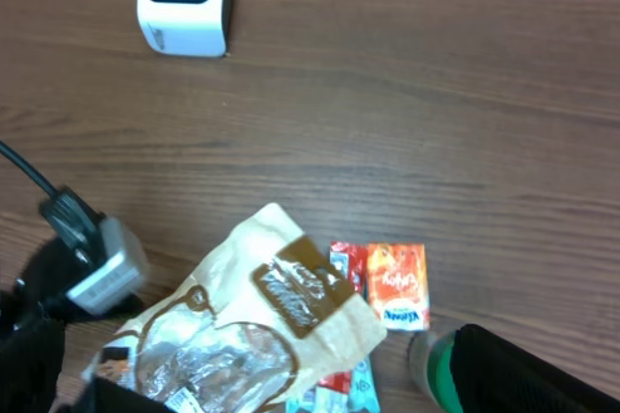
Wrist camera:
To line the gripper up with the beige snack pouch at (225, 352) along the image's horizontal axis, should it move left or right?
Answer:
Left.
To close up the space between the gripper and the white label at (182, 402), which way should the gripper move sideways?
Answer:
Left.
